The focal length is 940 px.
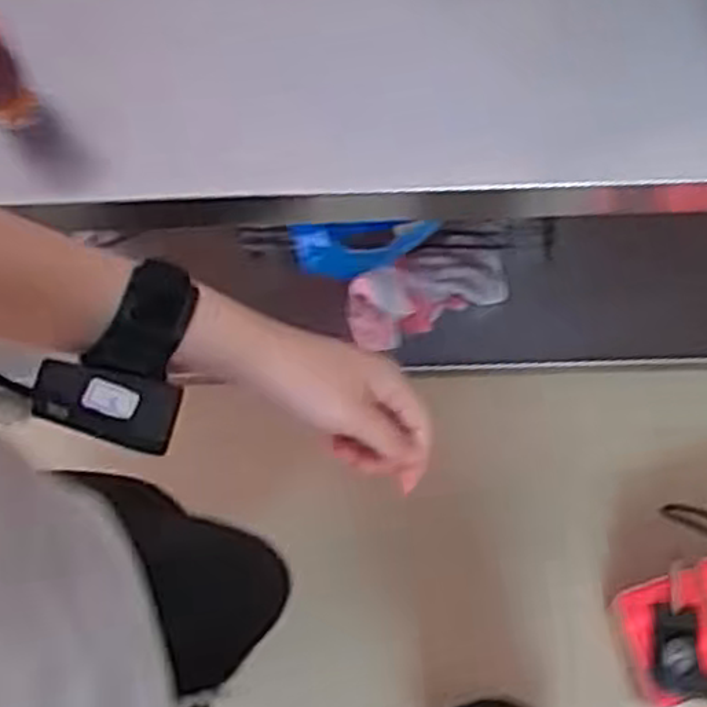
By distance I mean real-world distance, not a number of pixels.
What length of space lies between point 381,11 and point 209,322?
1.924 feet

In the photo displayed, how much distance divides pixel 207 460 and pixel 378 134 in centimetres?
48.2

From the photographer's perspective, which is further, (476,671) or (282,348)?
(476,671)

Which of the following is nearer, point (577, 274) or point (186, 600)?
point (186, 600)

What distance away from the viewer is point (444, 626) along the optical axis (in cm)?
125.6

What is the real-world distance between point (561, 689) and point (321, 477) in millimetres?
399

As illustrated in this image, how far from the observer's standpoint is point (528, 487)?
1.264 metres

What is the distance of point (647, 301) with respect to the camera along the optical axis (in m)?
1.184

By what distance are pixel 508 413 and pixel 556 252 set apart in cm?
22.9

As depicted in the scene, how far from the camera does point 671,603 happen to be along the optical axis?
106.5 centimetres

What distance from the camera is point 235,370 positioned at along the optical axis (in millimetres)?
525

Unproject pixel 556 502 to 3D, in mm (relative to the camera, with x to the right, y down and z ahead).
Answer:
(270, 195, 1260)

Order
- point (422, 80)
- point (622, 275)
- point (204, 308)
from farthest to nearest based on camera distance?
point (622, 275)
point (422, 80)
point (204, 308)

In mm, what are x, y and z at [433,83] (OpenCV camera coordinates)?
(89, -300, 1014)

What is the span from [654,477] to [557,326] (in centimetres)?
24.3

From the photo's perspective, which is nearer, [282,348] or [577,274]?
[282,348]

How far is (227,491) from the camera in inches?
49.81

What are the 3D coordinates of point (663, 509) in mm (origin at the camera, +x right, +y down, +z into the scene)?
(405, 202, 1224)

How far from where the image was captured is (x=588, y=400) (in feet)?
4.130

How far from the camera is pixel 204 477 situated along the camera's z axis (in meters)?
1.261

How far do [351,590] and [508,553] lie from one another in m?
0.206

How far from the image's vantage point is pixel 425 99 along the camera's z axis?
102.2 cm

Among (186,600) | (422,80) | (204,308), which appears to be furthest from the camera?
(422,80)
